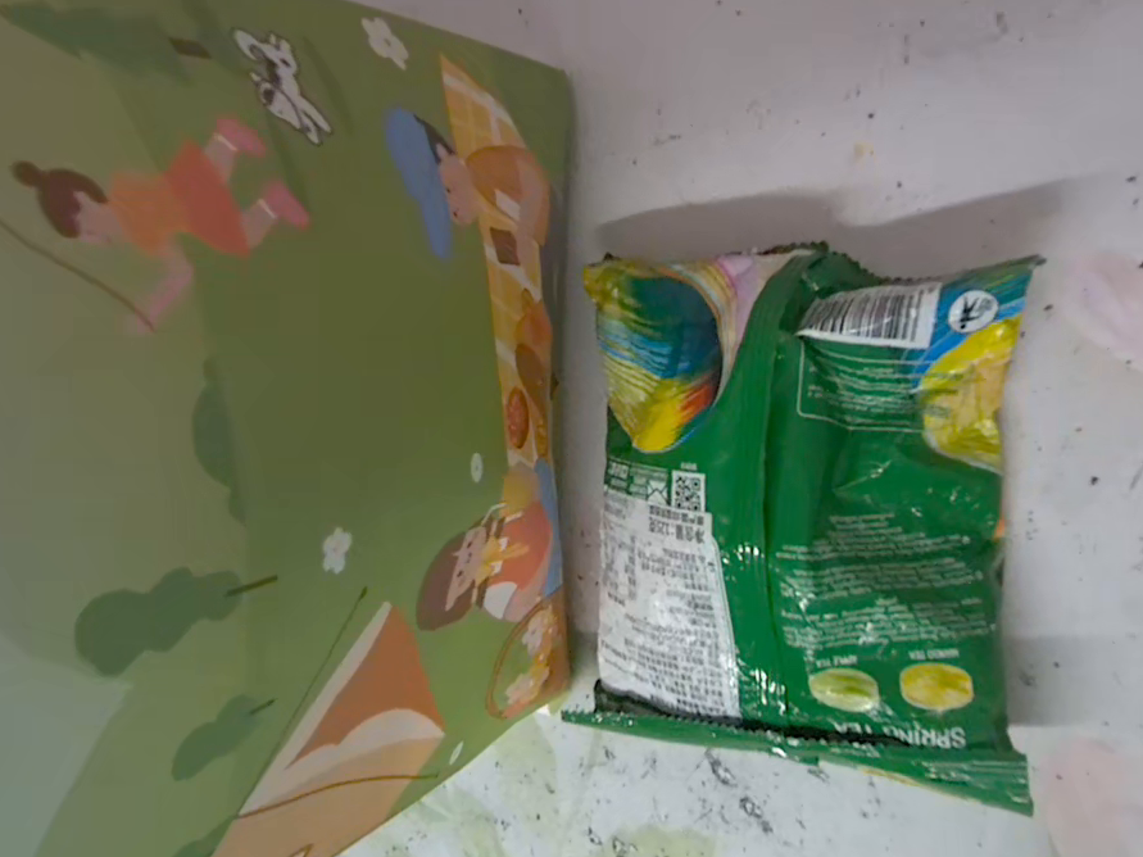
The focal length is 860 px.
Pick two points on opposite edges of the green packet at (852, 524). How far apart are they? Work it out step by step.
Physical span ≈ 11.4 cm
Endpoints: (602, 518), (1002, 528)
Span in the image = √((1002 − 602)² + (528 − 518)²) = 400 px
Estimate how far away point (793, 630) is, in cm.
22.6
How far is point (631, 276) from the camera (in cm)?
25.7
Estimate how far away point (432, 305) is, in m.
0.201
